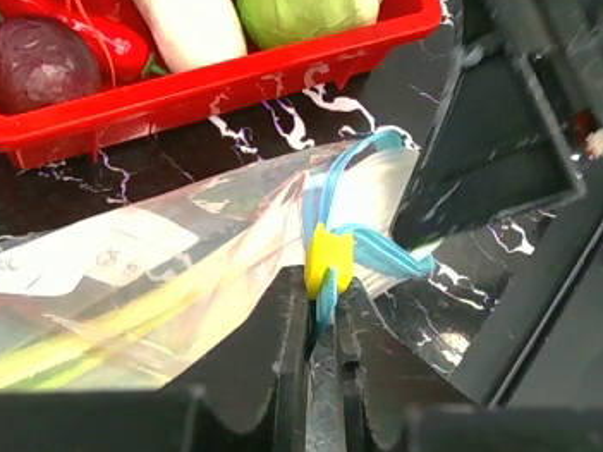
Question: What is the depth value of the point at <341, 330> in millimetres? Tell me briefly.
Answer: Looks like 110 millimetres.

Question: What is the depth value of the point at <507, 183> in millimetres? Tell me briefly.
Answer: Looks like 250 millimetres.

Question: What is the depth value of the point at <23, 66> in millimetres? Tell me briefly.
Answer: Looks like 344 millimetres.

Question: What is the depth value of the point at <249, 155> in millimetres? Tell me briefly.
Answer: Looks like 443 millimetres.

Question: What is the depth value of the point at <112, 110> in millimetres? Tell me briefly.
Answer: Looks like 344 millimetres.

